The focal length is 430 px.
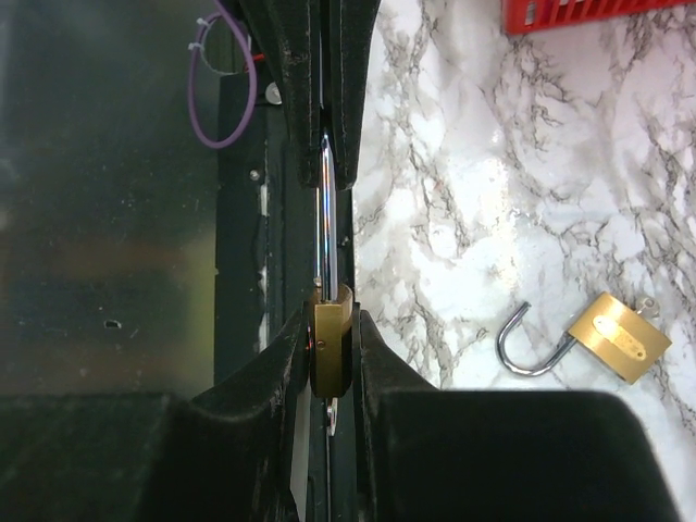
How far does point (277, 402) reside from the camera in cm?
7.5

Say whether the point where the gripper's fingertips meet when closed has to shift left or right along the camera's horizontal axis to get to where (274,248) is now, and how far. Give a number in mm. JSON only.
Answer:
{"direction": "left", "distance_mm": 78}

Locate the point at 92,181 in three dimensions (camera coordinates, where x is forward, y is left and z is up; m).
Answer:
(0.545, 0.333, 0.106)

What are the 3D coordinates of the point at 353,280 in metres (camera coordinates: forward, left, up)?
(0.446, -0.003, -0.017)

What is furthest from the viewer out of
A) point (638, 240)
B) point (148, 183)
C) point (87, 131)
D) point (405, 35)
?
point (87, 131)

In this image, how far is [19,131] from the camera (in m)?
0.591

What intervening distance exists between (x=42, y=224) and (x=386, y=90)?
1.547ft

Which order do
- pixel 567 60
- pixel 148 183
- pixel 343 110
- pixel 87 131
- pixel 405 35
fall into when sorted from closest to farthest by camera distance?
pixel 343 110 → pixel 567 60 → pixel 405 35 → pixel 148 183 → pixel 87 131

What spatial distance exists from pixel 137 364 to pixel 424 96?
0.441m

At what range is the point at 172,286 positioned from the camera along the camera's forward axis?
0.492m

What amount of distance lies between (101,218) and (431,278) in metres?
0.413

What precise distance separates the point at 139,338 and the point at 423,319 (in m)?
0.325

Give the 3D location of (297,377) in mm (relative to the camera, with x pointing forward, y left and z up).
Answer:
(94, 12, -25)

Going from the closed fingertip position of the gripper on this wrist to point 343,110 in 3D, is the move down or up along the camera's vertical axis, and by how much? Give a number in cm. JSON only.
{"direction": "up", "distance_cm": 5.6}

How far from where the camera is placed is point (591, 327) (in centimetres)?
37.4

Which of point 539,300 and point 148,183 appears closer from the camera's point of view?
point 539,300

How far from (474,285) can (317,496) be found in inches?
10.25

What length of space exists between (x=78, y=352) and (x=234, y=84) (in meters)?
0.374

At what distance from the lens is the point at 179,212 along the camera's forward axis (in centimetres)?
50.7

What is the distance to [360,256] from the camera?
1.472ft

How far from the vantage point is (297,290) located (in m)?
0.459

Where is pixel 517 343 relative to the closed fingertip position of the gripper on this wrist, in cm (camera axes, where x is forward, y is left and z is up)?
(25.1, -16.2, -5.5)

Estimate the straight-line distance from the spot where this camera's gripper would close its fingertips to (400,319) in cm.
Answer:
28.7

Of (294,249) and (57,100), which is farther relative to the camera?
(57,100)

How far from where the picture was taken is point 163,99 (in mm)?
541

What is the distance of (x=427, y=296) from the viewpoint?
0.426 m

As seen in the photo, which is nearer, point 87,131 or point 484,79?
point 484,79
